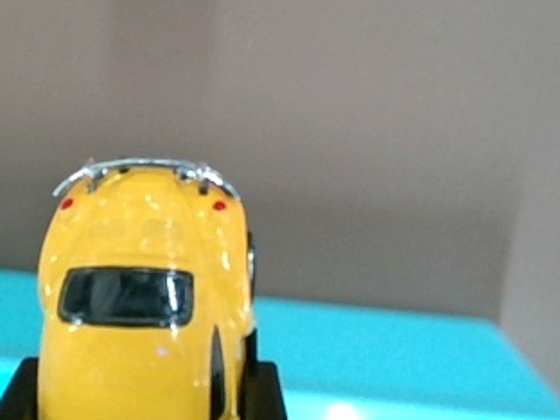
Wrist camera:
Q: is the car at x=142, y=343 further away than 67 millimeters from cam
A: Yes.
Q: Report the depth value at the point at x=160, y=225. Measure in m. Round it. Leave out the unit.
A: 0.14
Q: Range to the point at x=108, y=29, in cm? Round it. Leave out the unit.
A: 32
